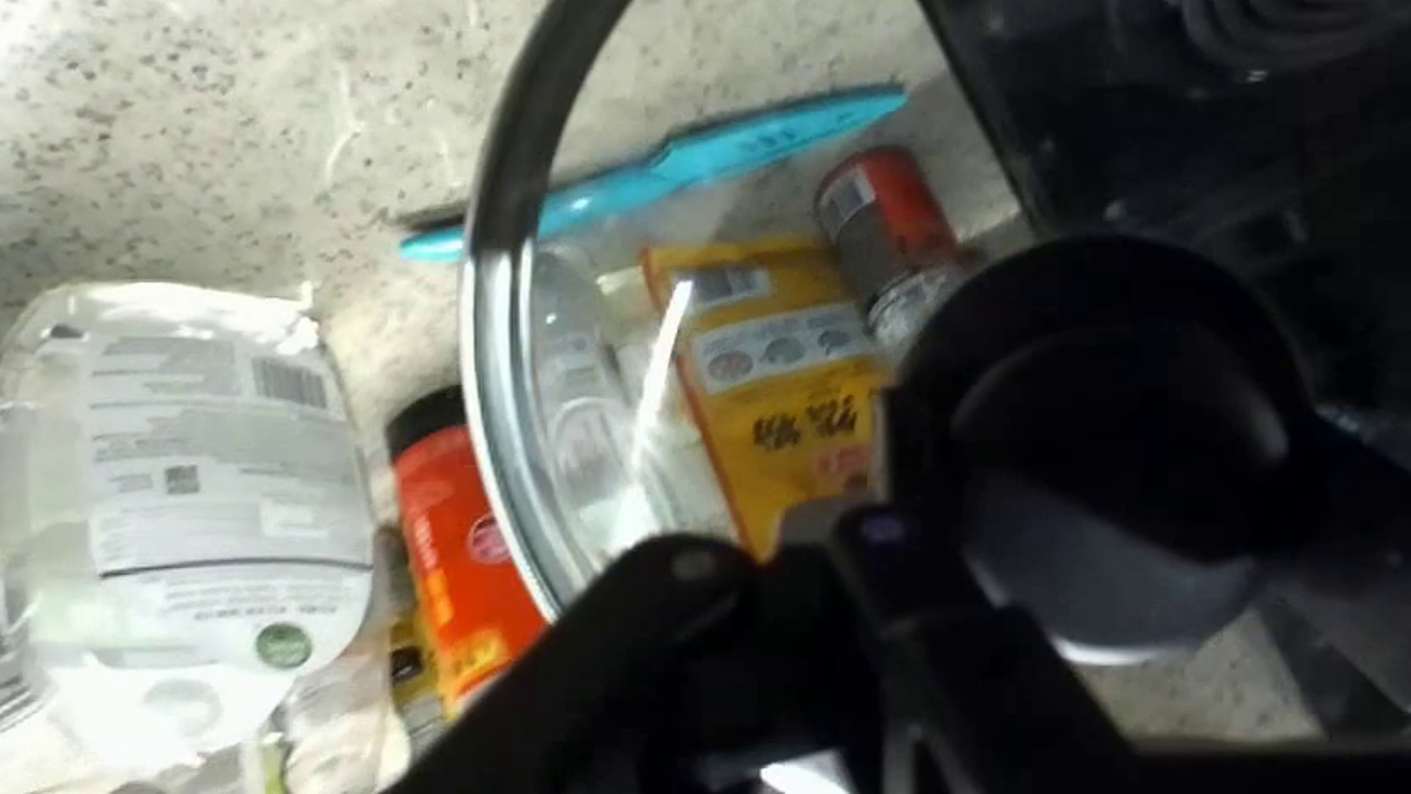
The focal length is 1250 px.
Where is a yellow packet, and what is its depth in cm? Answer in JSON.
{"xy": [779, 358], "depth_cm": 53.3}
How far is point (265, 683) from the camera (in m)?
0.393
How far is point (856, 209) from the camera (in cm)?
53.6
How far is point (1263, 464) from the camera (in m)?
0.150
